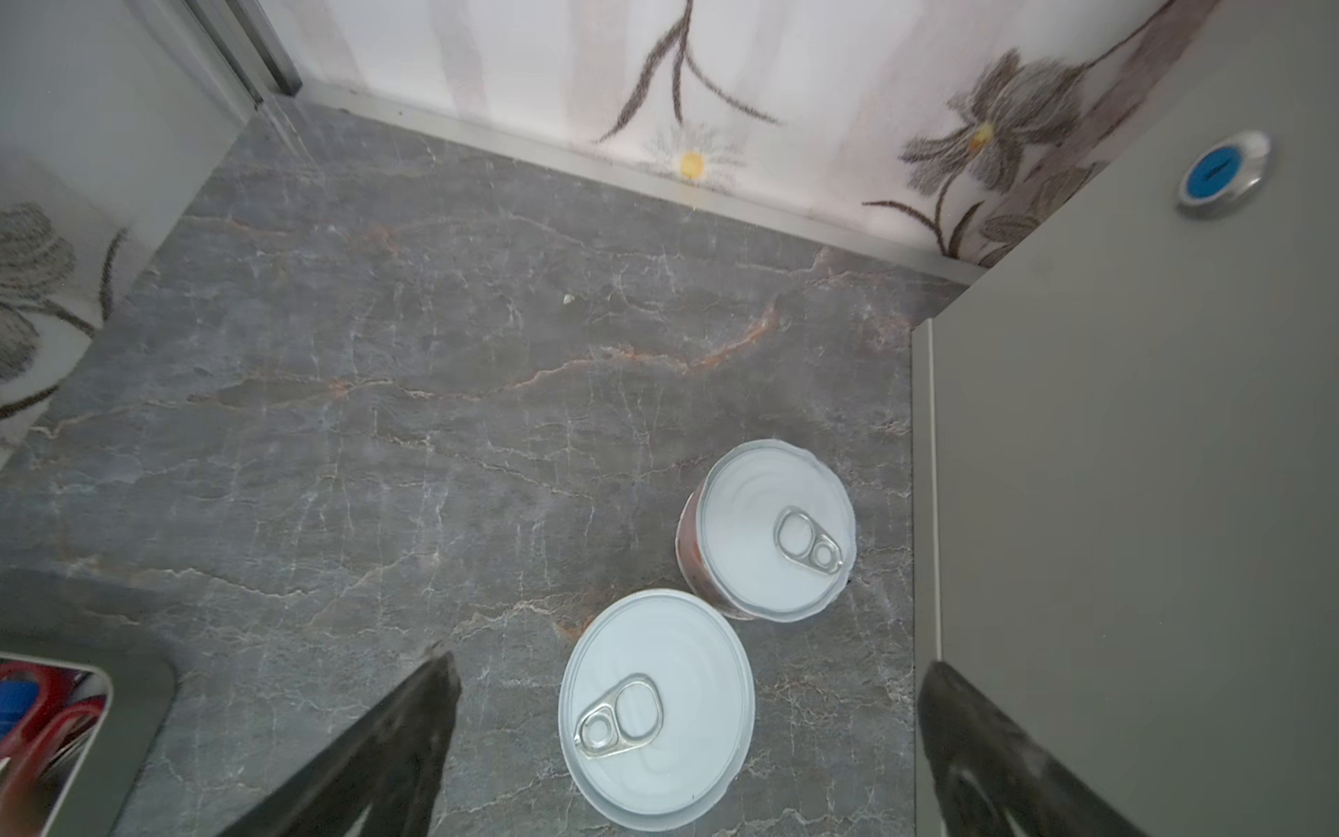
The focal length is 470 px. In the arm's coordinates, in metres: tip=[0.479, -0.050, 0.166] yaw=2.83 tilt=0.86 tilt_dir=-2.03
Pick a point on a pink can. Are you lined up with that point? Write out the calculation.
Pink can: pixel (764, 538)
Where the gripper would land if it went straight down: (637, 650)
Gap right in the picture ≈ 0.055 m
Gap up in the picture ≈ 0.042 m
Picture right, in the arm's axes = (cos(yaw), sin(yaw)) = (cos(2.83), sin(2.83)) = (-0.952, 0.307)
Picture up, in the arm's axes = (-sin(yaw), cos(yaw)) = (-0.307, -0.952)
Move = gap right × picture right + gap up × picture up = 0.055 × (-0.952, 0.307) + 0.042 × (-0.307, -0.952) = (-0.065, -0.023) m
Target = tip + move = (0.479, -0.050) + (-0.065, -0.023) = (0.414, -0.073) m
Length of the move = √((-0.065)² + (-0.023)²) = 0.069 m
Lined up (within 0.02 m)? 0.069 ≥ 0.02, so no
